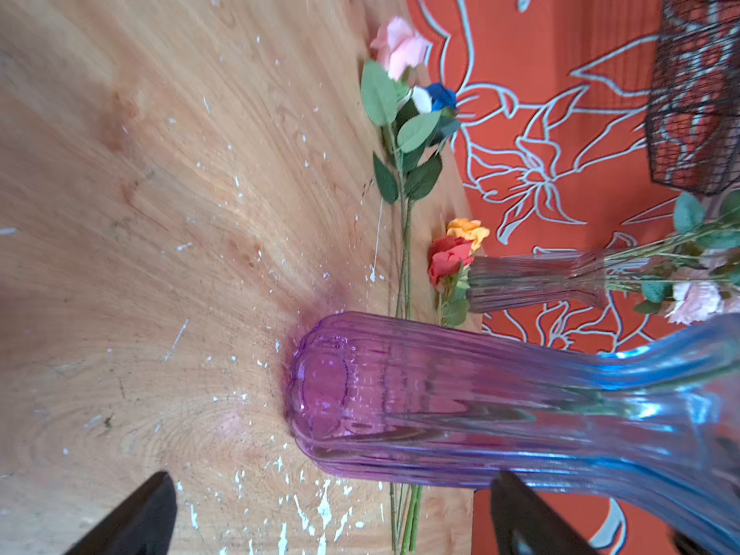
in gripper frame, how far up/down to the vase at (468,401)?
1.5 inches down
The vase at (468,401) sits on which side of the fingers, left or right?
right
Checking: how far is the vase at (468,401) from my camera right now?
7.0 inches
